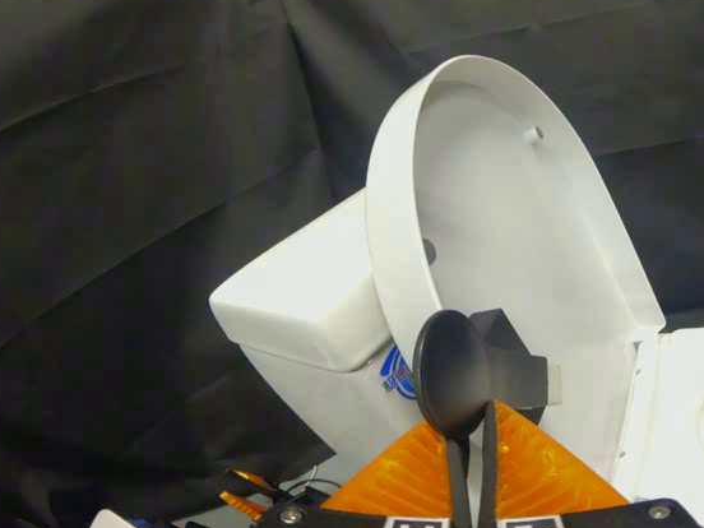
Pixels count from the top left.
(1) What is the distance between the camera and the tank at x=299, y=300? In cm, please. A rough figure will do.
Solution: 20 cm
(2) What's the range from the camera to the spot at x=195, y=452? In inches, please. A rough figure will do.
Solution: 36 in
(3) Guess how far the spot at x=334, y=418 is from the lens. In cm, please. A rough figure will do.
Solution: 25 cm
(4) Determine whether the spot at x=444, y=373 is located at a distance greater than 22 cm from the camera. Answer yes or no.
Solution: No
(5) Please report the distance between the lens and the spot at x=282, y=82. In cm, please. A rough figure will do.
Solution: 94 cm
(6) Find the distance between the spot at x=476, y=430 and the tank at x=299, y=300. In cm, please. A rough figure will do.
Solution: 11 cm
